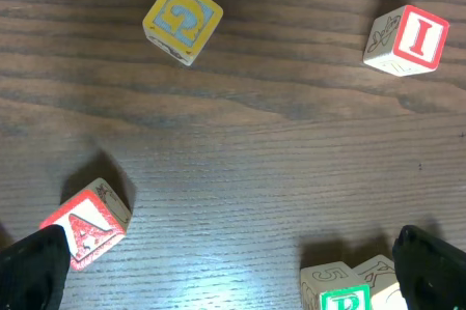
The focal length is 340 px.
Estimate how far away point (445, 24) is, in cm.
19.2
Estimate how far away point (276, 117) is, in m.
0.208
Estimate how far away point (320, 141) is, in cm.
21.3
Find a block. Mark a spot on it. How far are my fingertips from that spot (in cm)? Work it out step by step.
Where the fingertips would meet: at (225, 245), depth ≈ 9.5 cm
Block: at (409, 31), depth ≈ 18.8 cm
Forward = object depth - fingertip depth = 18.8 - 9.5 = 9.3 cm
Right of the fingertips ≈ 10.2 cm
Down from the fingertips ≈ -8.7 cm
Total distance = sqrt(forward^2 + right^2 + down^2) = sqrt(9.3^2 + 10.2^2 + (-8.7)^2) = 16.3 cm
